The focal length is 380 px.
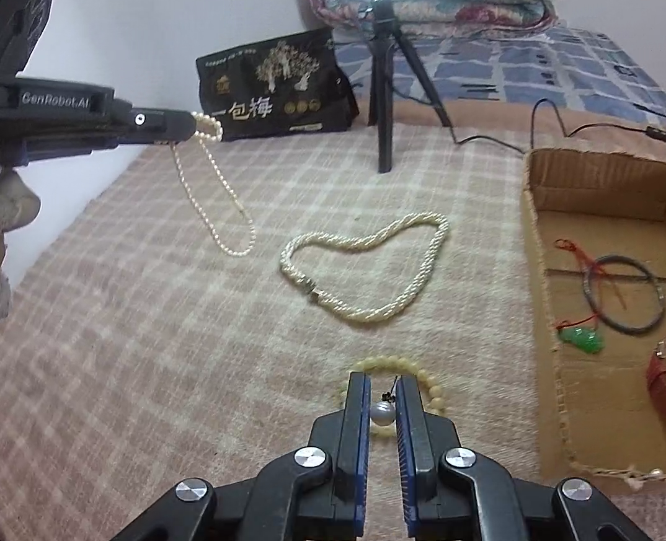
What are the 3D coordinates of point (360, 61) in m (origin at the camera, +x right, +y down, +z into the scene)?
(0.056, -0.519, 0.843)

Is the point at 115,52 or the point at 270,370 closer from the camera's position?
the point at 270,370

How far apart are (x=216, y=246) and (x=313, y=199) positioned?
0.11 metres

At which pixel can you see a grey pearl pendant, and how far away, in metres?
(381, 414), 0.123 metres

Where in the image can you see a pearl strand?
(224, 218)

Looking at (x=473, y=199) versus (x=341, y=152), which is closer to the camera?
(x=473, y=199)

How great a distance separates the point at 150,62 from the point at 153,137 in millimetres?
601

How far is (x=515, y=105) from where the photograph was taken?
48.6cm

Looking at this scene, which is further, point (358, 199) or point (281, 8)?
point (281, 8)

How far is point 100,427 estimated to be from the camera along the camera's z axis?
253mm

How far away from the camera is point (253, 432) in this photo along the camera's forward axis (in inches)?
8.98

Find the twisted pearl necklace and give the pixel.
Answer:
(373, 274)

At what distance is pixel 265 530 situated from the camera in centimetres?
5.6

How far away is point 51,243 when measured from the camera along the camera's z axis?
503 millimetres

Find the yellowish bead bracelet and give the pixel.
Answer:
(423, 379)

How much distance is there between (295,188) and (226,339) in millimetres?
202

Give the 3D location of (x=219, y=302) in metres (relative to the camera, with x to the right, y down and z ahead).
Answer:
(-0.098, 0.027, 0.319)

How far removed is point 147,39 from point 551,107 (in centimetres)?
73.3

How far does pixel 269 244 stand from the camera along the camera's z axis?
1.179 feet

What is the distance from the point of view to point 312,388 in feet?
0.80

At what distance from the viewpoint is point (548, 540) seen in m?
0.06
